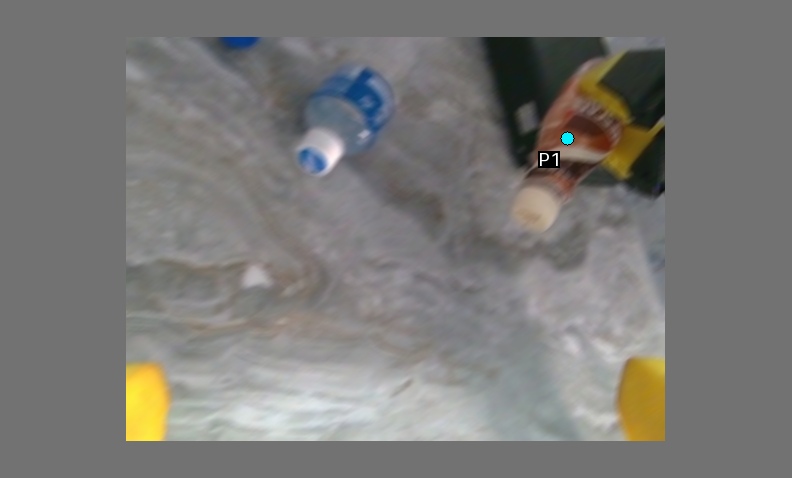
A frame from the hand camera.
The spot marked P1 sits 12.1in from the gripper's fingertips.
